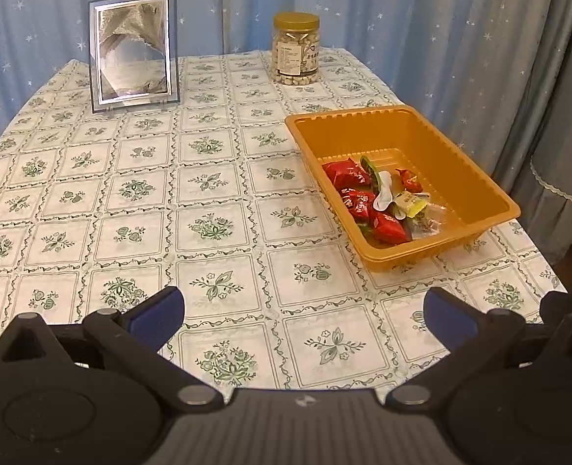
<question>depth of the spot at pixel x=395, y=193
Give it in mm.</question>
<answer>About 482 millimetres.</answer>
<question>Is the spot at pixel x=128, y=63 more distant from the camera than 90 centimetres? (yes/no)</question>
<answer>no</answer>
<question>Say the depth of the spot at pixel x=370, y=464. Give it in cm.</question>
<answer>Roughly 4.6 centimetres from the viewpoint.</answer>
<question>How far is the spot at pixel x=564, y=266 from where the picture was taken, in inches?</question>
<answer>Its depth is about 52.8 inches.</answer>
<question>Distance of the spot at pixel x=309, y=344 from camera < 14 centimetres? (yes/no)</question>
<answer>no</answer>
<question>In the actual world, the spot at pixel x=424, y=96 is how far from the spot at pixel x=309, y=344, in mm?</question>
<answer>That's roughly 1007 millimetres.</answer>
